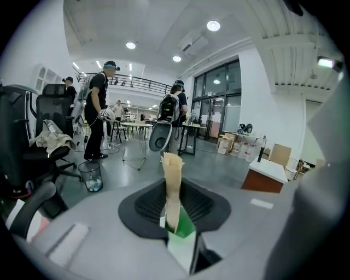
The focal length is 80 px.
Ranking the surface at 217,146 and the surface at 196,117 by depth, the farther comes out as the surface at 196,117.
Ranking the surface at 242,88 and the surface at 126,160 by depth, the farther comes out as the surface at 242,88.
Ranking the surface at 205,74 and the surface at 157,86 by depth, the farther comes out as the surface at 157,86.
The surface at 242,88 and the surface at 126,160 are 446 centimeters apart.
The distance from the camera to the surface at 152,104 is 586 centimeters.
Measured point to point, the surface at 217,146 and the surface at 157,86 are 574 centimeters apart.
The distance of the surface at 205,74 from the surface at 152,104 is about 435 centimeters.
